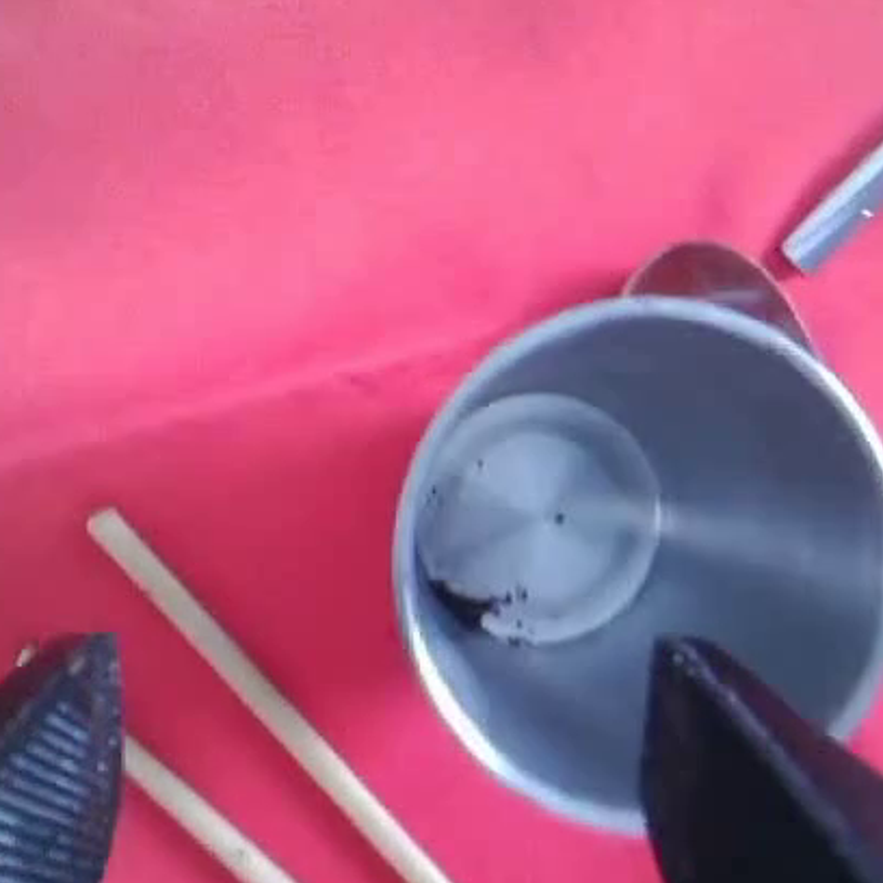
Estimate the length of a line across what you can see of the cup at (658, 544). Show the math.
Real size ≈ 7.5 cm
Opposite edges: (414, 659), (879, 442)
Apparent size = √((879 − 414)² + (659 − 442)²) = 513 px
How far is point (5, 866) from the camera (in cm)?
8.7
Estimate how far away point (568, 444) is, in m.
0.237
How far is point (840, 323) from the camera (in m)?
0.242
